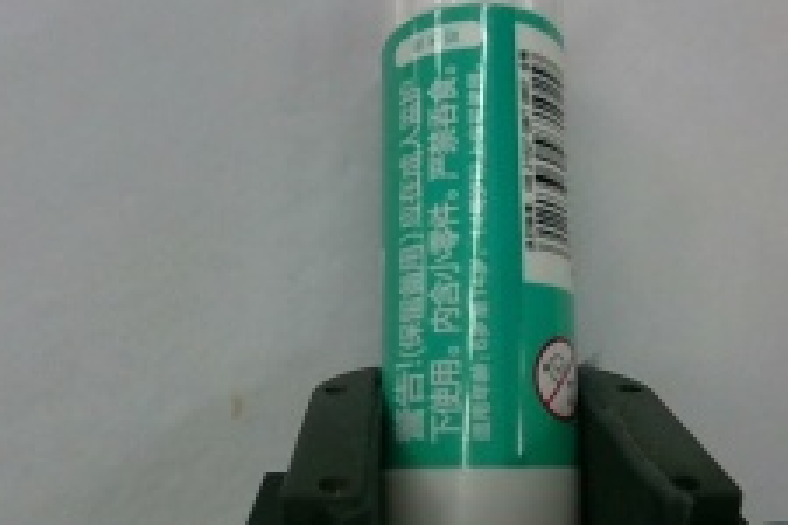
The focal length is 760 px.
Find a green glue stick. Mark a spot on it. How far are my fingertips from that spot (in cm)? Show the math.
Where the fingertips would meet: at (477, 429), depth: about 11.4 cm
Green glue stick: at (478, 264), depth: about 7.7 cm
Forward = object depth - fingertip depth = 7.7 - 11.4 = -3.7 cm
Right of the fingertips: about -0.3 cm
Down from the fingertips: about -1.9 cm
Straight-line distance = sqrt(forward^2 + right^2 + down^2) = sqrt((-3.7)^2 + (-0.3)^2 + (-1.9)^2) = 4.2 cm
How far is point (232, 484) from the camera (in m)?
0.115
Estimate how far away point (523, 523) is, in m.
0.077
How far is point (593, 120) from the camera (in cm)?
12.1
